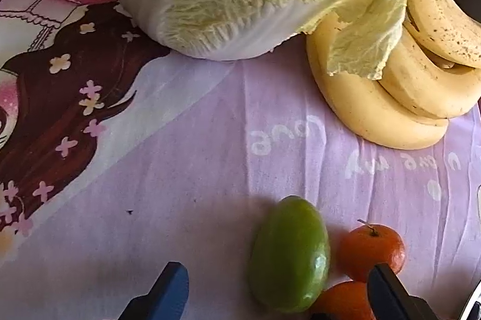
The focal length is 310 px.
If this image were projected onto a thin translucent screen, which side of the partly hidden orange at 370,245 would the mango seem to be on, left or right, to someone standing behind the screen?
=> Right.
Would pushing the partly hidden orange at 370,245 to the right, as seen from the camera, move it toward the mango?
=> No.
